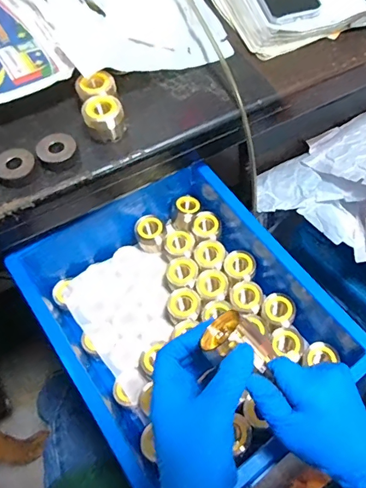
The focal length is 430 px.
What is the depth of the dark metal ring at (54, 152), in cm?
46.3
